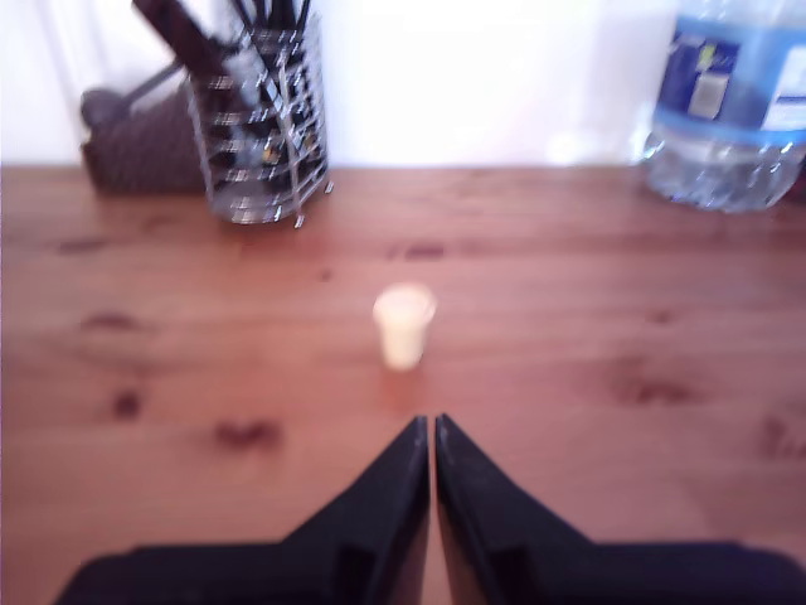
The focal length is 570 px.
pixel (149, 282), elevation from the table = 0 mm.
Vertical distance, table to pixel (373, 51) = 125 mm.
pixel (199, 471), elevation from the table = 0 mm.
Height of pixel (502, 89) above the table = 89 mm.
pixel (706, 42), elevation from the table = 154 mm.
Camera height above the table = 225 mm.
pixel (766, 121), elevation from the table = 95 mm.
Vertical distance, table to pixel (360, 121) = 54 mm.
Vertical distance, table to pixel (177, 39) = 157 mm.
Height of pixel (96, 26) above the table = 143 mm.
